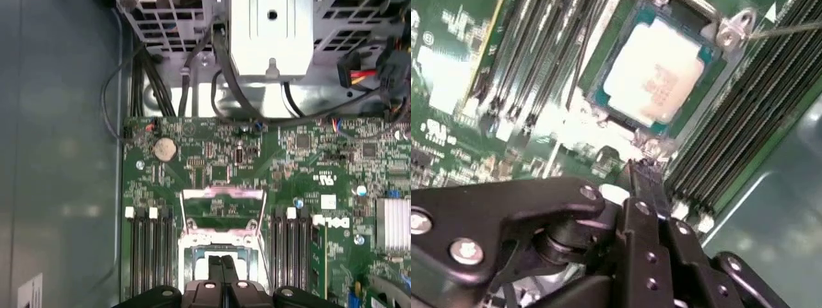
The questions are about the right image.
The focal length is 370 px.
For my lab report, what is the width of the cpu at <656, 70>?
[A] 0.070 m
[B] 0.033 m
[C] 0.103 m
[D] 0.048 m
[D] 0.048 m
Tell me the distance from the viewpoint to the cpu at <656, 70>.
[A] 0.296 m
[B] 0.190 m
[B] 0.190 m
